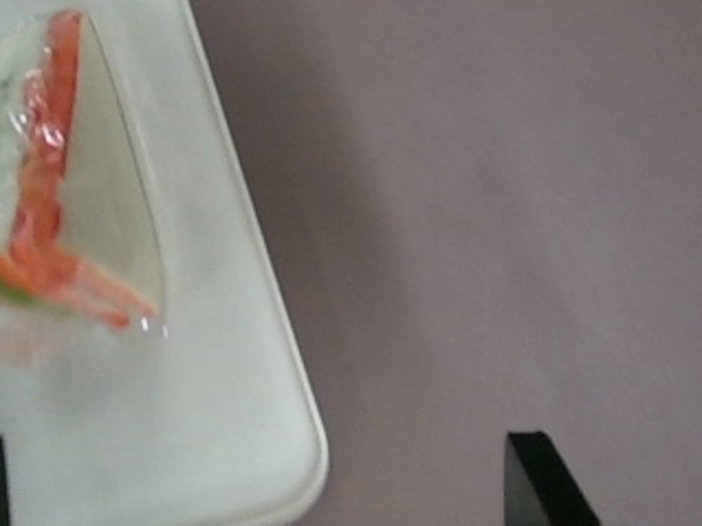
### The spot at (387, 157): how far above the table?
~0.0 centimetres

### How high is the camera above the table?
~39.2 centimetres

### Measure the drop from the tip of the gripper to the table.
~23.8 centimetres

